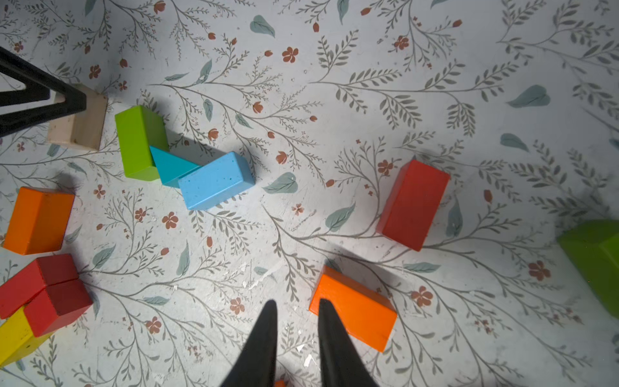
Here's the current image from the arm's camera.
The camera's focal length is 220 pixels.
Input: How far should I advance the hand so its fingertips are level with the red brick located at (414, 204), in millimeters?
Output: roughly 81 millimeters
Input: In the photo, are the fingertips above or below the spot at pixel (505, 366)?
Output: above
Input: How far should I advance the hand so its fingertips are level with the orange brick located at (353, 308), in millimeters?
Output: roughly 45 millimeters
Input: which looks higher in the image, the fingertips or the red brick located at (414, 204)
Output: the red brick located at (414, 204)
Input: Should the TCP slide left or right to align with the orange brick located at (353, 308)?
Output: right
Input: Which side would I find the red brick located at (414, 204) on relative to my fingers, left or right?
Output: right
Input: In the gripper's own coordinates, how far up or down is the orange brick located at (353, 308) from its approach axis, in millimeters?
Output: down by 58 millimeters
